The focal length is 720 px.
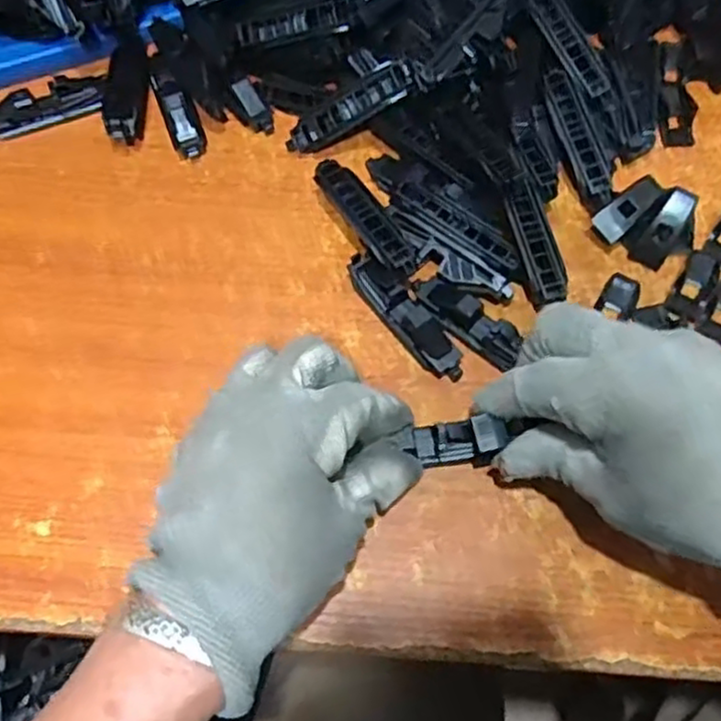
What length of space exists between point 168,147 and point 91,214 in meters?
0.060

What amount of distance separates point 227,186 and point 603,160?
21.1 centimetres

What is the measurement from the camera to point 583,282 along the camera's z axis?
1.265ft

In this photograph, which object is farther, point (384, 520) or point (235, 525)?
point (384, 520)

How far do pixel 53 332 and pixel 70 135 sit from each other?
0.131 m

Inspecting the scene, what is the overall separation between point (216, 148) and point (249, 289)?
9.8 cm

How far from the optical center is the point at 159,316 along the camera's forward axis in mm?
374

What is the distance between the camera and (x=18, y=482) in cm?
33.7

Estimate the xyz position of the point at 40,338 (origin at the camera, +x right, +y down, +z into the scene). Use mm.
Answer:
(-161, -11, 365)

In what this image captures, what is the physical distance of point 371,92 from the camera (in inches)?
15.69

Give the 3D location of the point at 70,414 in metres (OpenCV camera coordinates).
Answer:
(-0.140, 0.026, 0.350)

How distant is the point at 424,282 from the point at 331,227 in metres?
0.063

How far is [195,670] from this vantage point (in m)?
0.250

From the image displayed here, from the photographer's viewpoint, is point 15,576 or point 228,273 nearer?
point 15,576

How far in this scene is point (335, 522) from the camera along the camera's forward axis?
0.926ft

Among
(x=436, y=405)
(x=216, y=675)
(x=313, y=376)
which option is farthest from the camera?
(x=436, y=405)

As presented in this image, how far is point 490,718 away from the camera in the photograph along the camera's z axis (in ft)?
1.455

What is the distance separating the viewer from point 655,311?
0.374 metres

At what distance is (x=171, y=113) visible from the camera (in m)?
0.410

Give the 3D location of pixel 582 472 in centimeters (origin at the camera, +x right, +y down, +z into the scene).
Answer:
(9.0, 4.6, 29.3)

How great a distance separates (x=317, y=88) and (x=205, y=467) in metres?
0.242

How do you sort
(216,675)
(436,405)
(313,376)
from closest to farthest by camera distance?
(216,675) < (313,376) < (436,405)
